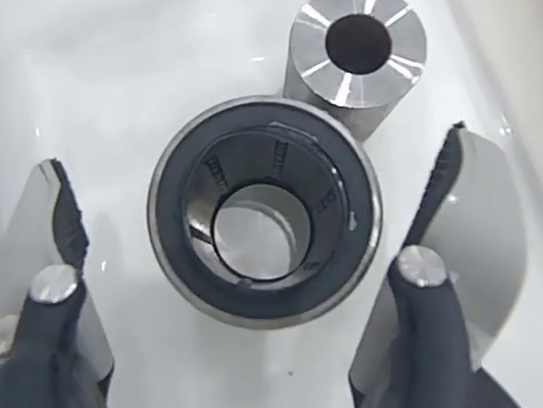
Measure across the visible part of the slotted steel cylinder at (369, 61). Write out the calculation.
True span: about 3.8 cm
Edge pixels: (294, 17), (412, 87)
Span in pixels = sqrt((412 - 294)^2 + (87 - 17)^2) = 137 px
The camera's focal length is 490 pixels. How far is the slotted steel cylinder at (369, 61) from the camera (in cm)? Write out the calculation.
Distance = focal length * true span / span in pixels = 490 * 3.8 / 137 = 13.6 cm
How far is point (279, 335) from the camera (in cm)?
16.7
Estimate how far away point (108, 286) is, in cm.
17.3
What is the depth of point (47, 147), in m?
0.185
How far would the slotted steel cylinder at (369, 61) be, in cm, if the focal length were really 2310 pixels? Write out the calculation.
Distance = focal length * true span / span in pixels = 2310 * 3.8 / 137 = 64.1 cm
